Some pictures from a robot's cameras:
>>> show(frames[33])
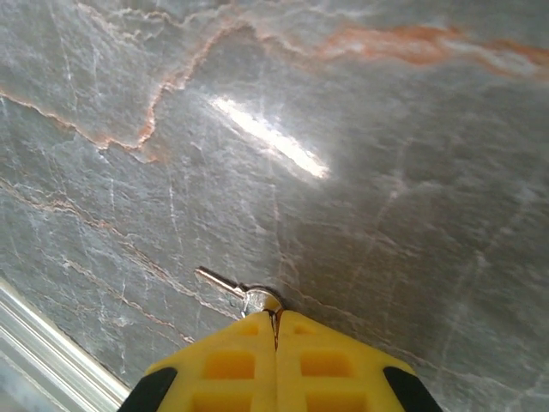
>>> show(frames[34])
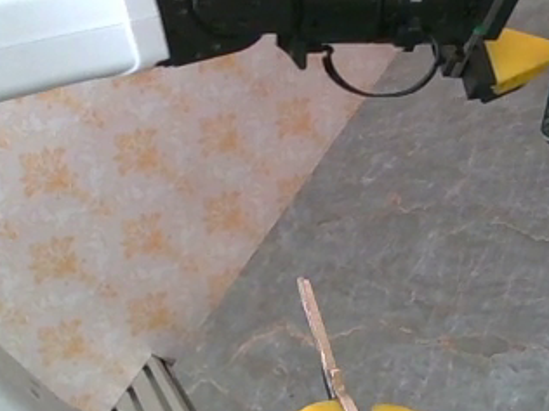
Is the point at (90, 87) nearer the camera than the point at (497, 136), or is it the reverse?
point at (497, 136)
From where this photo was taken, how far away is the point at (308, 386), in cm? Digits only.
56.8
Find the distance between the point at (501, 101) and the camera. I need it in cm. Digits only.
58.3
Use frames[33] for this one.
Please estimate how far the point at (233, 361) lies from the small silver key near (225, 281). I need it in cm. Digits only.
2.8
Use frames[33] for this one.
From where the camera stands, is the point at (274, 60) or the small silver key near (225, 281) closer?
point at (274, 60)
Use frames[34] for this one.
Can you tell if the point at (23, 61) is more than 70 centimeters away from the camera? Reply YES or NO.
NO
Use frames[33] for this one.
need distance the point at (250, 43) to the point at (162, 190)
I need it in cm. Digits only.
4.7
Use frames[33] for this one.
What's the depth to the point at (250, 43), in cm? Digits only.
6.6
